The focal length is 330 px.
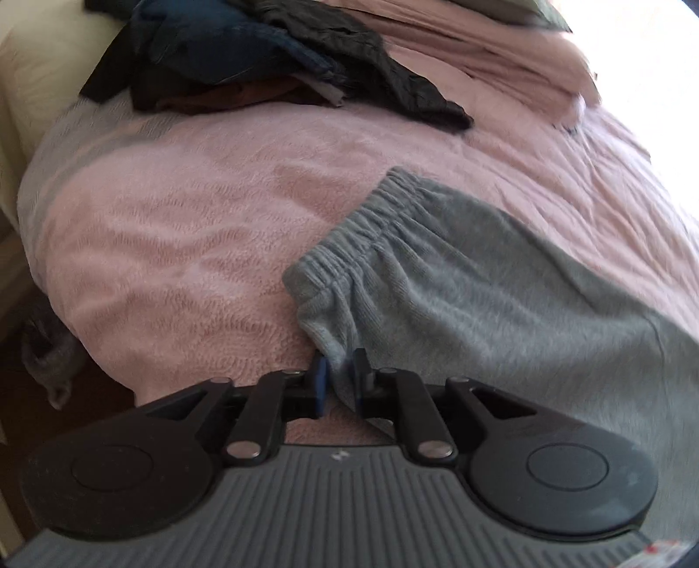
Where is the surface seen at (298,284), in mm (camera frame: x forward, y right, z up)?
(166, -24, -3)

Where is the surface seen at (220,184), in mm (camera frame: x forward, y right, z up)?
(256, -107, 81)

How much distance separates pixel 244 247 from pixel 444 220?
13.5cm

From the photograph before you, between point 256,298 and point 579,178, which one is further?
point 579,178

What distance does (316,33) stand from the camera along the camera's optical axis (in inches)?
12.77

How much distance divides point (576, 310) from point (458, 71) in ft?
1.963

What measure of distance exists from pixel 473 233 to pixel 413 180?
58mm

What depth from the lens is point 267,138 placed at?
30.9 centimetres

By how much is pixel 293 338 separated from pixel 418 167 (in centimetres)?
20.9

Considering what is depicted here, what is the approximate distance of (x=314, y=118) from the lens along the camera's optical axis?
0.349 meters

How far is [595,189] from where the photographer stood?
383 mm

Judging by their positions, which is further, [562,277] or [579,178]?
[579,178]

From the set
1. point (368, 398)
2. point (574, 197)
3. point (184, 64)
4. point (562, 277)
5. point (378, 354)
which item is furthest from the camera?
point (574, 197)

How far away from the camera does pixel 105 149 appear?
0.955ft

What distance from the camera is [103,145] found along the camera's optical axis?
11.74 inches

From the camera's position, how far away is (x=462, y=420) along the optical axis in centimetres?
7.6

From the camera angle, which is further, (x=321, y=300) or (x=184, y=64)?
(x=184, y=64)

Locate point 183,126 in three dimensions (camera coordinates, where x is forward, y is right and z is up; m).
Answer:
(0.323, -0.193, 0.181)

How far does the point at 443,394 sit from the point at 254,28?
38.0 cm

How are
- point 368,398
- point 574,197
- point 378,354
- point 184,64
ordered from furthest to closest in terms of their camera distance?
point 574,197, point 184,64, point 378,354, point 368,398

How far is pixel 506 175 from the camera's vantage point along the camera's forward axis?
0.348m

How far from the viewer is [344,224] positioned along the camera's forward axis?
191 mm

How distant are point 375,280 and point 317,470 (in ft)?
0.418
